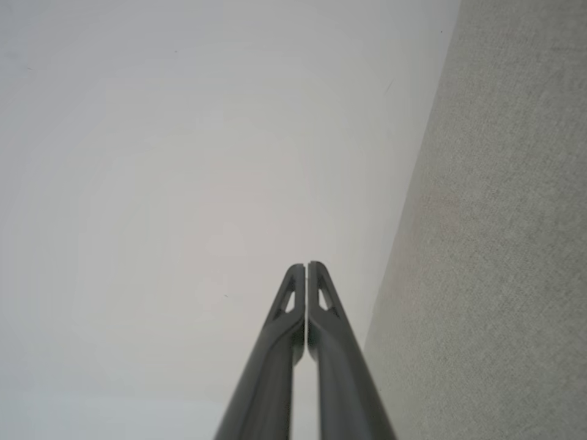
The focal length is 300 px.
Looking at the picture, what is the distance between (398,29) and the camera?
17.92 inches

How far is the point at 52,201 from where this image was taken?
20.77 inches

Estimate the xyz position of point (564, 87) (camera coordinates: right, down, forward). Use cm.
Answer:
(14.8, -7.3, 15.7)

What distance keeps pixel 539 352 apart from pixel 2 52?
0.691m

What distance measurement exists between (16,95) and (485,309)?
2.151 ft

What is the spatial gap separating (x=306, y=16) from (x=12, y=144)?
0.505m

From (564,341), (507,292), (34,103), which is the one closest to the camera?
(564,341)

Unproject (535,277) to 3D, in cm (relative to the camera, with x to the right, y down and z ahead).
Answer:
(14.1, 3.4, 17.0)

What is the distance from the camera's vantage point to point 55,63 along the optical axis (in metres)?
0.435

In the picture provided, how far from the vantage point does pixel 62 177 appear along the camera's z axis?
0.511m

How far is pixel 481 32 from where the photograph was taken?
24.8cm

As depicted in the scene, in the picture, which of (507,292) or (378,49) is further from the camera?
(378,49)

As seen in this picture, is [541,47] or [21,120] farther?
[21,120]

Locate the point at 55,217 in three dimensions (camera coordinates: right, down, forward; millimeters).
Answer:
(-426, -4, 542)

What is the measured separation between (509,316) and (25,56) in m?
0.649

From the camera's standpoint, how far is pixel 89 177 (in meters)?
0.517

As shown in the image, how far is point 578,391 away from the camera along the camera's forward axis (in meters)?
0.141

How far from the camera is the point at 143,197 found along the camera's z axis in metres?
0.543

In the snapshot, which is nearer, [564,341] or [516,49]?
[564,341]

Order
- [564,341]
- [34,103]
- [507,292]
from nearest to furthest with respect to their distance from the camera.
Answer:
1. [564,341]
2. [507,292]
3. [34,103]

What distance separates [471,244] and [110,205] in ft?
1.836

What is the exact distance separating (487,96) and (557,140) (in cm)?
9.1

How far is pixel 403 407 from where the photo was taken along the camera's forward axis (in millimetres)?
368
